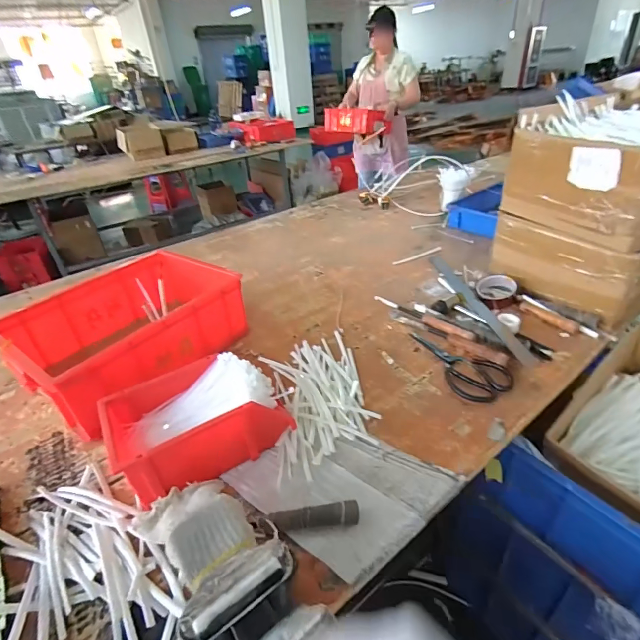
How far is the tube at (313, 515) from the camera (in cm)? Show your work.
Endpoints: (267, 518), (359, 510)
Actual size ≈ 12.3 cm
Size in pixels = sqrt((359 - 267)^2 + (518 - 510)^2) = 92 px
Focal length ≈ 390 px
Depth = focal length * actual size / size in pixels = 390 * 12.3 / 92 = 52.1 cm
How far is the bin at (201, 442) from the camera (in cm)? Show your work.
Endpoints: (122, 474), (281, 405)
Actual size ≈ 27.4 cm
Size in pixels = sqrt((281 - 122)^2 + (474 - 405)^2) = 173 px
Depth = focal length * actual size / size in pixels = 390 * 27.4 / 173 = 61.8 cm
